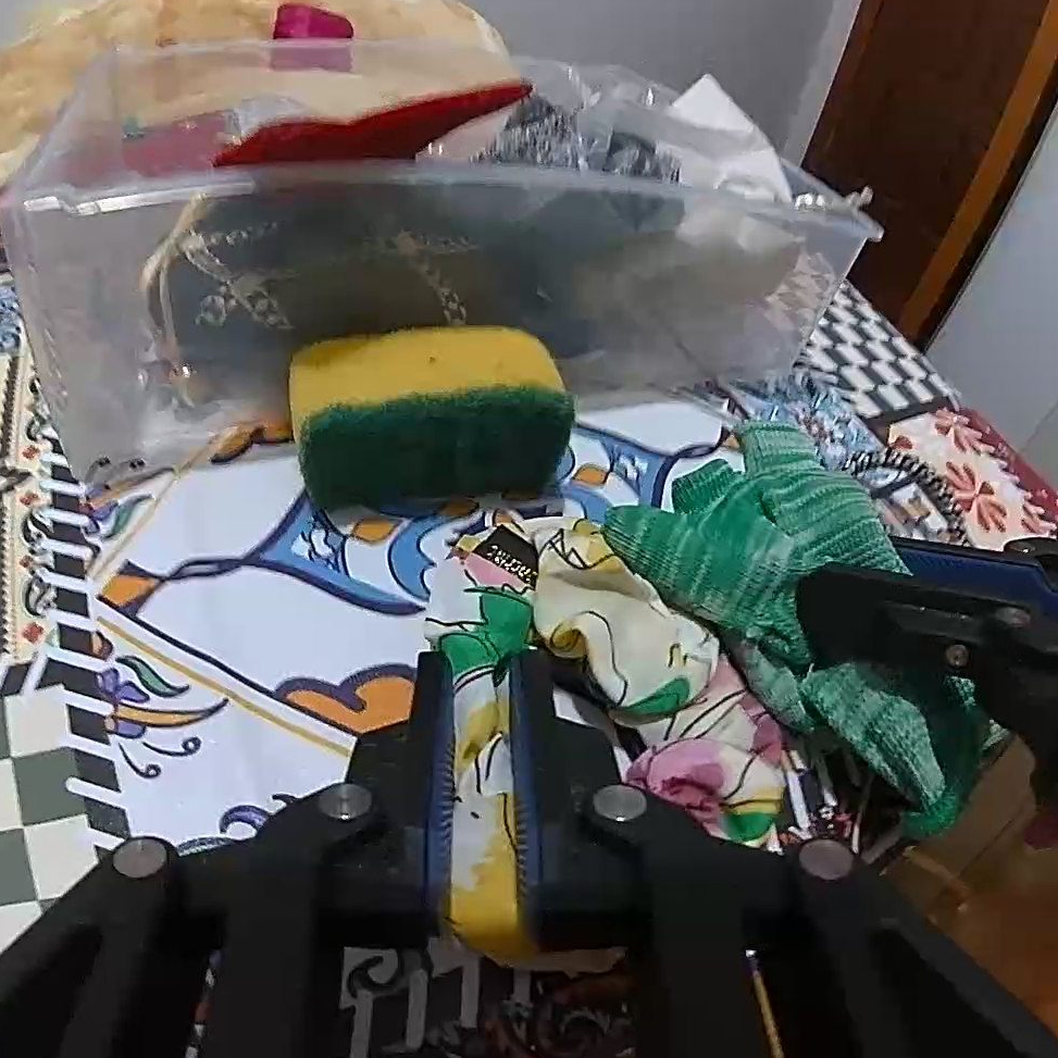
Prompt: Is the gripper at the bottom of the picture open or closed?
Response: Closed on some fabric

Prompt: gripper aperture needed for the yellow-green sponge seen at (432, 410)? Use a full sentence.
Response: The breadth of the yellow-green sponge seen at (432, 410) is about 0.042 metres.

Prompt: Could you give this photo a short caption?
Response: Gripper pinching colourful fabric on a patterned table

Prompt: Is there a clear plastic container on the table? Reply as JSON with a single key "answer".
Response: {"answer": "yes"}

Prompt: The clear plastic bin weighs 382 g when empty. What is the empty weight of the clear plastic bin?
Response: The clear plastic bin weighs 382 g when empty.

